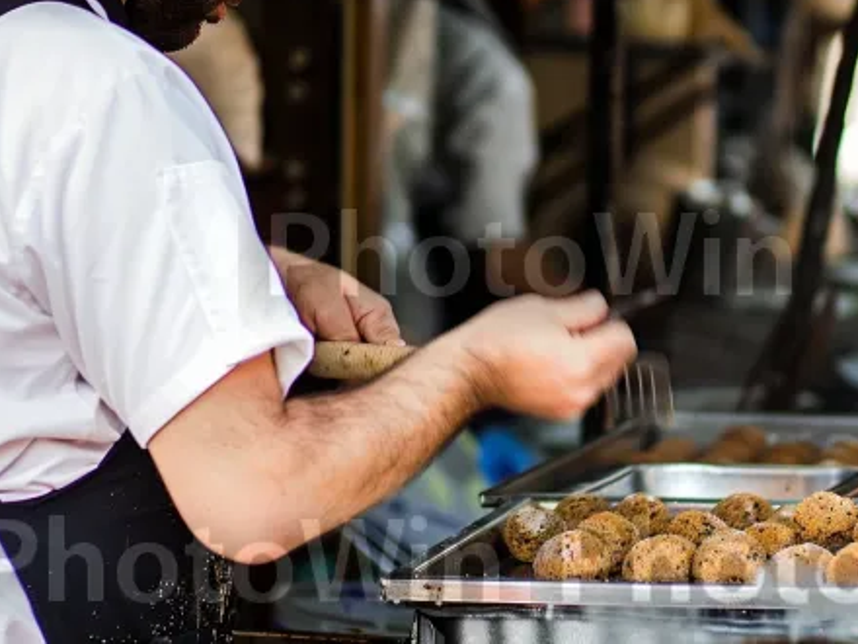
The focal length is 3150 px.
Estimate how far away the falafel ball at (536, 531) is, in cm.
222.7
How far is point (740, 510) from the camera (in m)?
2.292
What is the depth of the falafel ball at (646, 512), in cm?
229.5
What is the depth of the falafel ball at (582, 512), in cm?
232.3
